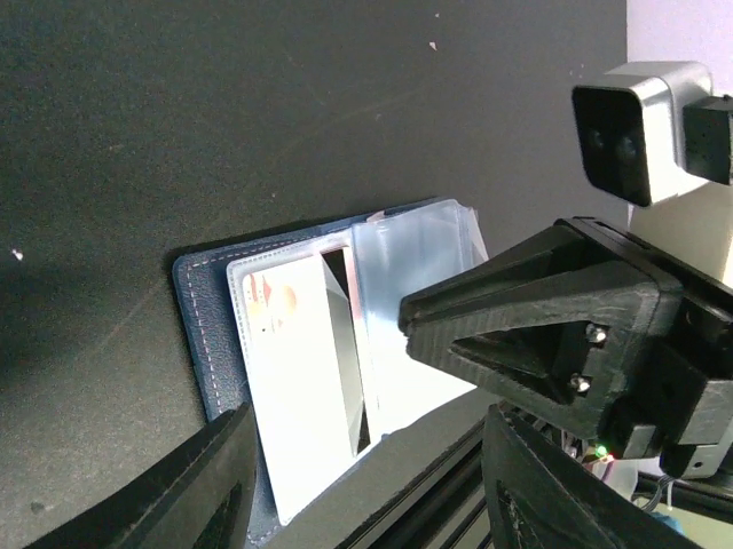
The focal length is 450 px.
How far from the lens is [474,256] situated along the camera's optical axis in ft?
0.74

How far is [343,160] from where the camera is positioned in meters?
0.18

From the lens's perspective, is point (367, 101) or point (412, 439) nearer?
point (367, 101)

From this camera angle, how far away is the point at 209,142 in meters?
0.14

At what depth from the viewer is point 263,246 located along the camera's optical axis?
0.500 feet

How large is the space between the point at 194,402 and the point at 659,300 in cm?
14.9

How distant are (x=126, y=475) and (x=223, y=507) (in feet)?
0.20

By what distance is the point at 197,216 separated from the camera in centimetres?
13.7

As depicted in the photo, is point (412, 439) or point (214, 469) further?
point (412, 439)

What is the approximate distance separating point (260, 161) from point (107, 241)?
0.06 meters

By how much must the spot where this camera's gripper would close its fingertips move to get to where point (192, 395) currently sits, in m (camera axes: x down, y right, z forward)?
(0.003, -0.054, 0.042)

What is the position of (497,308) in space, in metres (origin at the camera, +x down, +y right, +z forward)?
(0.010, 0.045, 0.153)

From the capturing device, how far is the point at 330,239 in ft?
0.55

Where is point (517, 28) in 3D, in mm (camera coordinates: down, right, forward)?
(-179, 107, 317)

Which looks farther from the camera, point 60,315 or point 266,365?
point 266,365

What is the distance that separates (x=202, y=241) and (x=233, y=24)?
0.07m

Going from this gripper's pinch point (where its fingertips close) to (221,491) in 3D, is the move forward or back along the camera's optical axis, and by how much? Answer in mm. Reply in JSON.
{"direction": "back", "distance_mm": 20}

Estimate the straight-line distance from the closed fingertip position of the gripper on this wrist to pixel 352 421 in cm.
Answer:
8.7

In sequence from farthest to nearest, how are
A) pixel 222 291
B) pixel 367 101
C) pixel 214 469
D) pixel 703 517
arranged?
1. pixel 703 517
2. pixel 367 101
3. pixel 222 291
4. pixel 214 469

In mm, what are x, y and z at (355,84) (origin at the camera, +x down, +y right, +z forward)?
(-83, -5, 190)

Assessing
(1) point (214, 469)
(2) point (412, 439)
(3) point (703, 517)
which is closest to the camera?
(1) point (214, 469)

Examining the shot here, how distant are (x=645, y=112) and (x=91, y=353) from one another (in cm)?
17.3

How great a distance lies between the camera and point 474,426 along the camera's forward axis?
0.938 feet

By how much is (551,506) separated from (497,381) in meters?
0.11

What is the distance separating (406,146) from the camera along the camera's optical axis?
0.22 meters

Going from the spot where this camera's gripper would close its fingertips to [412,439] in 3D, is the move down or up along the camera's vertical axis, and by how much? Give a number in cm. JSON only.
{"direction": "down", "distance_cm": 5.0}

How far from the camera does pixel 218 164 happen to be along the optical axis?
142 millimetres
